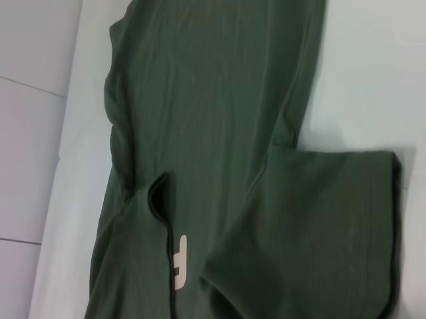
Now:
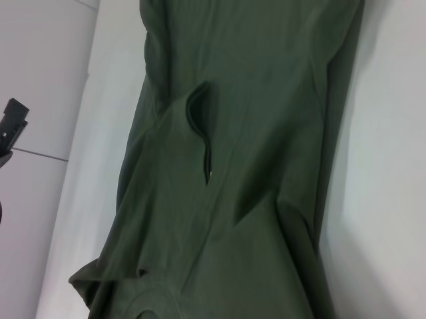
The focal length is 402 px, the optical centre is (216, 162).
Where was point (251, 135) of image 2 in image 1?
[204, 221]
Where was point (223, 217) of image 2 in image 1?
[185, 297]
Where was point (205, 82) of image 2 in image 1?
[164, 173]
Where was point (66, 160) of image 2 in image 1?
[40, 243]
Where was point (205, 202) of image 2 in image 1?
[169, 283]
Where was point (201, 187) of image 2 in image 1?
[165, 269]
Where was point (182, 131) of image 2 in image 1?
[146, 217]
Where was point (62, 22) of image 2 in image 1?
[33, 111]
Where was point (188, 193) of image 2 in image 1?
[155, 275]
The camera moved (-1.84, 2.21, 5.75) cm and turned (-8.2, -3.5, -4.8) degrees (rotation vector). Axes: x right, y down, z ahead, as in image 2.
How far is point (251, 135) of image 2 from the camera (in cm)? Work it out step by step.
Same point in image 1: (204, 221)
Lens distortion: small
Without the rotation = (204, 221) rotated by (8.2, 3.5, 4.8) degrees = (226, 163)
Shift in y = 163 - 135 = 28 px
Pixels from centre = 163 - 162 = 1 px
Depth = (focal length * move down - pixels from centre * move ahead) / shift = (402 * 2.21 - 1 * 5.75) / 28 = (888.42 - 5.75) / 28 = 882.67 / 28 = 31.5 cm
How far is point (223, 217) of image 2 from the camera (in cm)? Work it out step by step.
Same point in image 1: (185, 297)
Lens distortion: small
Without the rotation = (185, 297) rotated by (8.2, 3.5, 4.8) degrees = (202, 233)
Shift in x = 202 - 223 = -21 px
Pixels from centre = 202 - 216 = -14 px
Depth = (focal length * move right - pixels from centre * move ahead) / shift = (402 * (-1.84) - (-14) * 5.75) / (-21) = (-739.68 - (-80.5)) / (-21) = -659.18 / (-21) = 31.4 cm
